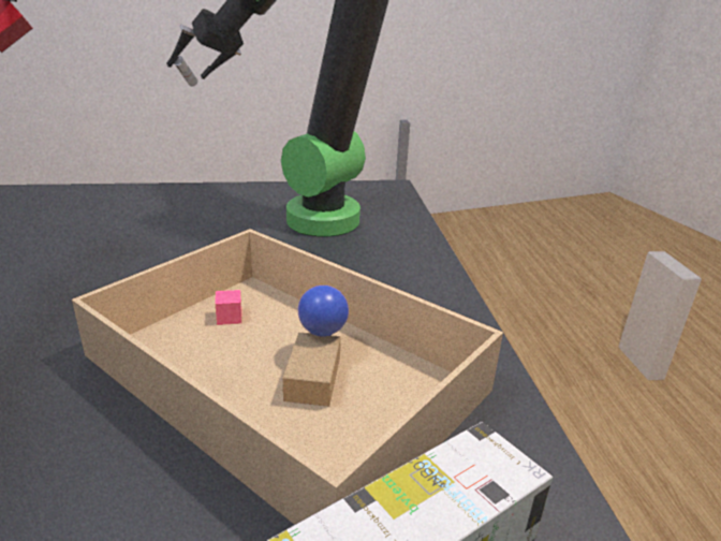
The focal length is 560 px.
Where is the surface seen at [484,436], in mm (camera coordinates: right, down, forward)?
(98, 132, 456)

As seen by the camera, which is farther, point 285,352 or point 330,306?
point 285,352

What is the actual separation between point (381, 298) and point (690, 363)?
2.032 m

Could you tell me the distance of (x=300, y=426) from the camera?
54.5 centimetres

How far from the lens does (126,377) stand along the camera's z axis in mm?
574

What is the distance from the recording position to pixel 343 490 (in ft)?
1.330

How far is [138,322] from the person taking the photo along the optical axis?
26.42 inches

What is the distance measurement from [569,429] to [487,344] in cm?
150.2

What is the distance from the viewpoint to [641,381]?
2125 millimetres

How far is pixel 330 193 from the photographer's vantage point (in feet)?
3.081

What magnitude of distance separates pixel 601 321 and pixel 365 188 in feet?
5.602

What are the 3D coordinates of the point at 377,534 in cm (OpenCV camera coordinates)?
(1.1, 17.3, 37.1)

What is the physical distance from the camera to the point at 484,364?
564 mm

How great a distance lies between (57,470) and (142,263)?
1.326 feet

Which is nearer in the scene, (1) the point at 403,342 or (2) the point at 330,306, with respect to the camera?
(2) the point at 330,306

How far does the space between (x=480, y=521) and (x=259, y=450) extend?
175mm

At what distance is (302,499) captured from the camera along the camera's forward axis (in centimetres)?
43.1

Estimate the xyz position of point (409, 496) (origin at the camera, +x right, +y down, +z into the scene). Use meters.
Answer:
(0.034, 0.159, 0.400)

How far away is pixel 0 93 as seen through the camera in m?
2.371

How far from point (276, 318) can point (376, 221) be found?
36.1 cm
